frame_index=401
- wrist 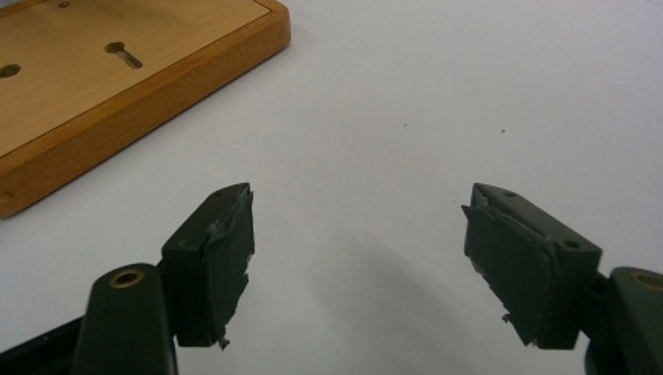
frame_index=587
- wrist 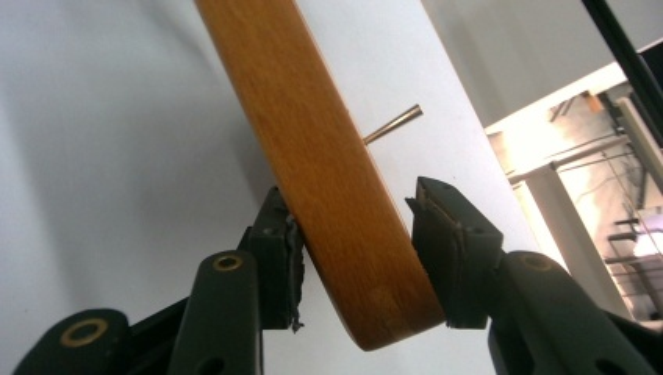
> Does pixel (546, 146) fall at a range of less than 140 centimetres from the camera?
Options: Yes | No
No
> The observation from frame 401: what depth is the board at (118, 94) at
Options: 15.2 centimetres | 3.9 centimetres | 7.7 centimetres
15.2 centimetres
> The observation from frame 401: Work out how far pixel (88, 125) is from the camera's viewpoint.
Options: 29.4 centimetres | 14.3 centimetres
14.3 centimetres
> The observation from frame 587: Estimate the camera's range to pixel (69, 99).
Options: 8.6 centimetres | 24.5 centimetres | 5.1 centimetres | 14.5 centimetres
14.5 centimetres
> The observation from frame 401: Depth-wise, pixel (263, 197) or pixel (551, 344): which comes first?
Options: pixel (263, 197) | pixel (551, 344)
pixel (551, 344)
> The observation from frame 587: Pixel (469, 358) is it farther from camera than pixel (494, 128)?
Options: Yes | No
No
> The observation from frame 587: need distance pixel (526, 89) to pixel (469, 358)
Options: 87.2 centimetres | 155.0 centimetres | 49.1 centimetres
155.0 centimetres
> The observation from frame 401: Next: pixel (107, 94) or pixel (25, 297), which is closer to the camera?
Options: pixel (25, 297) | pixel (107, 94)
pixel (25, 297)
